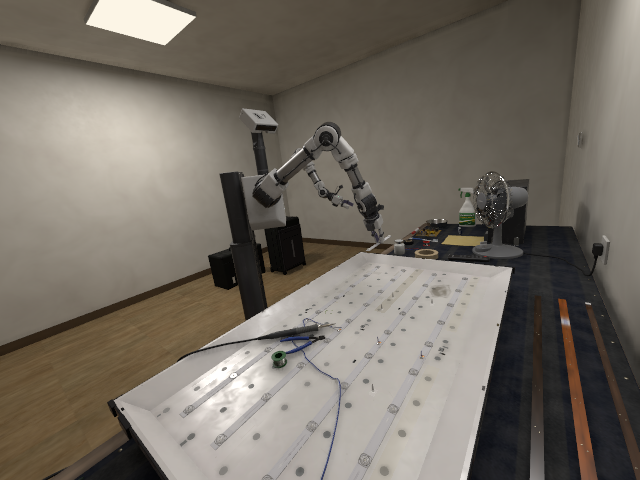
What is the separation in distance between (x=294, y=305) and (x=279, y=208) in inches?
22.61

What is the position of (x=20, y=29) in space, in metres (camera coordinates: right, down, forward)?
(-2.363, -1.661, 2.113)

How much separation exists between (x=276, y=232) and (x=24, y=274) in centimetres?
238.0

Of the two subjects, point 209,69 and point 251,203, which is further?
point 209,69

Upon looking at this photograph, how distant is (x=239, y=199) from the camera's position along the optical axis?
4.452 ft

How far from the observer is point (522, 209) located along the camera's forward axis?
136.2 cm

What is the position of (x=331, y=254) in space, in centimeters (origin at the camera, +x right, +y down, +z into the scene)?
(17.7, 22.3, 411.5)

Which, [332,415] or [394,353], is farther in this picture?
[394,353]

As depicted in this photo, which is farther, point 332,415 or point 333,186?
point 333,186

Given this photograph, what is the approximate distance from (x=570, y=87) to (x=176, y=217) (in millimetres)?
4417

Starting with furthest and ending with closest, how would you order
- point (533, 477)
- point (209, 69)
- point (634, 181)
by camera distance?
1. point (209, 69)
2. point (634, 181)
3. point (533, 477)

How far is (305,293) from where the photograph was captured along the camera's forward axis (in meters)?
0.982

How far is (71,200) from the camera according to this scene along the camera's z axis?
2.681 meters

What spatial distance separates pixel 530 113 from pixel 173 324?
13.302ft

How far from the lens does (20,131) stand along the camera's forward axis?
238.9 cm

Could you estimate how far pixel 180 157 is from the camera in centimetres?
347.4

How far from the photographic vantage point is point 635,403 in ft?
1.655

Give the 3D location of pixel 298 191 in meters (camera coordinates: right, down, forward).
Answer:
(-0.386, -0.871, 4.808)

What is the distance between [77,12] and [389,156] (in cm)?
325.1

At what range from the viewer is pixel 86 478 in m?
0.490

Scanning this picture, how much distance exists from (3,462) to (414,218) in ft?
12.992

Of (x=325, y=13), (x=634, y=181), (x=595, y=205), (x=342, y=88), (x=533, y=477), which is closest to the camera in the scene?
(x=533, y=477)

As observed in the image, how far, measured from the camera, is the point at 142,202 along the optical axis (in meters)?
3.168
